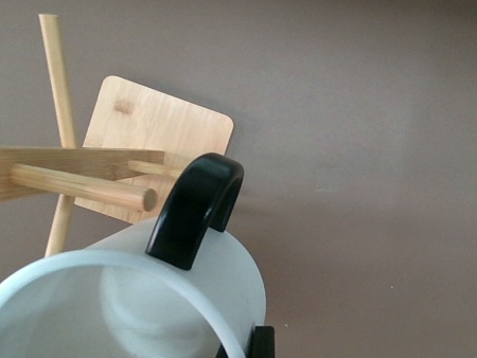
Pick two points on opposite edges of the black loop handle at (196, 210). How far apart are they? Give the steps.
True span ≈ 4.3 cm
Edge pixels: (173, 265), (220, 155)
Span in the image = √((220 − 173)² + (265 − 155)²) = 120 px
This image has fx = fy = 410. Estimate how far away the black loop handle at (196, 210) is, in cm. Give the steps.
Depth = focal length × true span ÷ span in the image = 410 × 4.3 ÷ 120 = 14.7 cm
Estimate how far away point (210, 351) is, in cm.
20.9
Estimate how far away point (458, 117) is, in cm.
50.4
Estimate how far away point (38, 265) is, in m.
0.127
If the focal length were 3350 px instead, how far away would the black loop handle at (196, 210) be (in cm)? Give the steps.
Depth = focal length × true span ÷ span in the image = 3350 × 4.3 ÷ 120 = 120.0 cm
